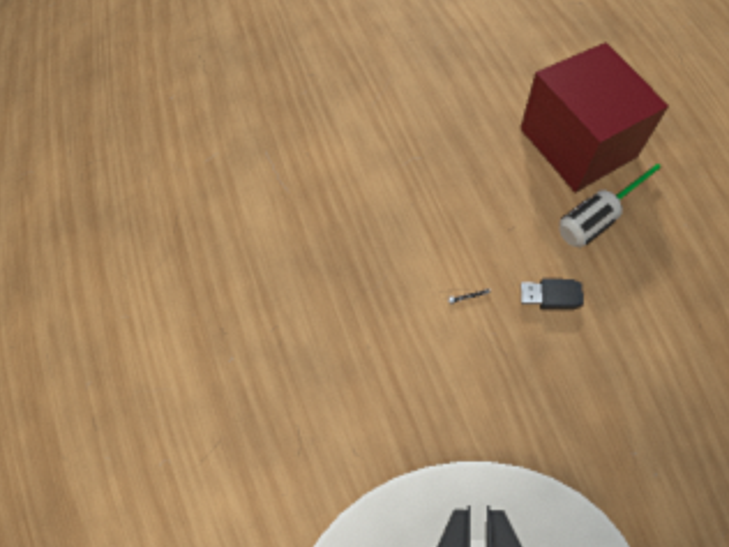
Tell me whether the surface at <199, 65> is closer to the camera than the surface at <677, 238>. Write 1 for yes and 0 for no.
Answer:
0
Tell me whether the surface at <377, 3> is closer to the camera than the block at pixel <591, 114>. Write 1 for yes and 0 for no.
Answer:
0
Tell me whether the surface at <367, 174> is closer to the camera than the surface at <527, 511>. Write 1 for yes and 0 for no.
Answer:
0
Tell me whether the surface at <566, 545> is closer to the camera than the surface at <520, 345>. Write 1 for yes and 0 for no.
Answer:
1
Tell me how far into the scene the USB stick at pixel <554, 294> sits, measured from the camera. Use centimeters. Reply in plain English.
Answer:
I'd say 31.8 centimeters.
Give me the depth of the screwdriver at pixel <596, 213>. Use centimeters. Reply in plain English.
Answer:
The depth is 32.3 centimeters.
